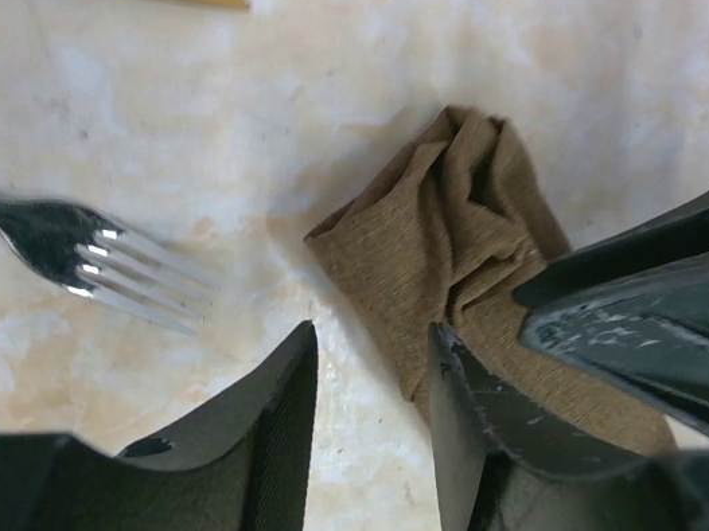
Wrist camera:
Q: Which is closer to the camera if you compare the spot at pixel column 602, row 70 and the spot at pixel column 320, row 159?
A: The spot at pixel column 320, row 159.
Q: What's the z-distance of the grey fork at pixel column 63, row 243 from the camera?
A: 16.5 cm.
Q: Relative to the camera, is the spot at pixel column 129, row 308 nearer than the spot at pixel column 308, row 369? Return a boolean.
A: False
